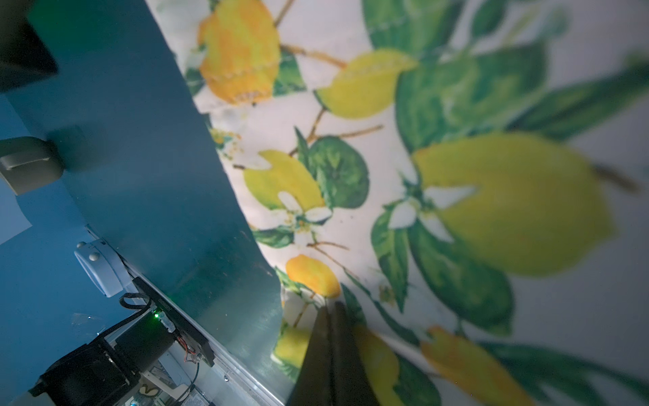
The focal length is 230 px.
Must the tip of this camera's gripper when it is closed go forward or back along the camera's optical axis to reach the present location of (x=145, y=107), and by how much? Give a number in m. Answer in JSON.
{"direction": "forward", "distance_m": 0.032}

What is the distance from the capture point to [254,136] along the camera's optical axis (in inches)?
2.83

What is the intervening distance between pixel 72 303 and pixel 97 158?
0.521 m

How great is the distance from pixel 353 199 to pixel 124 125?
0.566ft

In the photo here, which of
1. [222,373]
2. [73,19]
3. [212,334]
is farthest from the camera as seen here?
[222,373]

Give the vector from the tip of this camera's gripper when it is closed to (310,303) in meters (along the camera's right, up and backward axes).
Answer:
(-0.006, 0.002, -0.008)

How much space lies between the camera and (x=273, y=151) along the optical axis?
0.232 ft

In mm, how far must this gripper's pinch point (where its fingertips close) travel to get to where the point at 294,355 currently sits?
26

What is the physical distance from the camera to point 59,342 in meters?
0.507

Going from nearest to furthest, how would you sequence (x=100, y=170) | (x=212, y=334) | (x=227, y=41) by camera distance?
(x=227, y=41) < (x=100, y=170) < (x=212, y=334)

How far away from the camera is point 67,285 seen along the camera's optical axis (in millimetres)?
493

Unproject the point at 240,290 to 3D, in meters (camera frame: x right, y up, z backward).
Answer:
(-0.065, -0.073, -0.173)

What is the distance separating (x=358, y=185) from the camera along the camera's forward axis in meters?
0.064

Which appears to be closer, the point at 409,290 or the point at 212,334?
the point at 409,290

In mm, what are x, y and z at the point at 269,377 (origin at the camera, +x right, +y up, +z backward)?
(-58, -182, -233)

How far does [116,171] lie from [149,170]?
7.8 cm

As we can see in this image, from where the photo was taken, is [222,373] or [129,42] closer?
[129,42]

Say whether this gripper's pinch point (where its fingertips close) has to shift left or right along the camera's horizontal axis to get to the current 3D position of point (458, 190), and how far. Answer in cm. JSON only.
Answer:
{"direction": "right", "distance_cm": 3.2}

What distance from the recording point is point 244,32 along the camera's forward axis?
5.8 cm

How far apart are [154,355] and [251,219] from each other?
1.264 ft

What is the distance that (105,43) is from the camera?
0.119 m

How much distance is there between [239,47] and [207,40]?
12 millimetres

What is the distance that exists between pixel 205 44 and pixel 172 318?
41.6cm

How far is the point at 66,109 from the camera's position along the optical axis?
20.8 centimetres

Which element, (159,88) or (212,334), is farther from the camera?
(212,334)

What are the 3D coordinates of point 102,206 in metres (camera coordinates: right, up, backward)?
(-0.306, -0.024, -0.310)

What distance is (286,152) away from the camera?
0.226 ft
